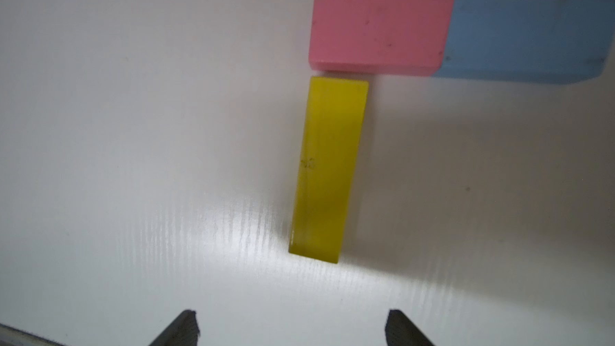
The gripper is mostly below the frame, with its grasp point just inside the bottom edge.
[request] In this wrist-cam shot, is the placed yellow block at column 329, row 166 right of the fingers?
[reply] Yes
[request] For alignment with the placed light blue block at column 527, row 39, would you move the gripper left or right?
[reply] Right
[request] gap between jaw tips and the pink block at column 379, row 33?
[reply] Approximately 128 mm
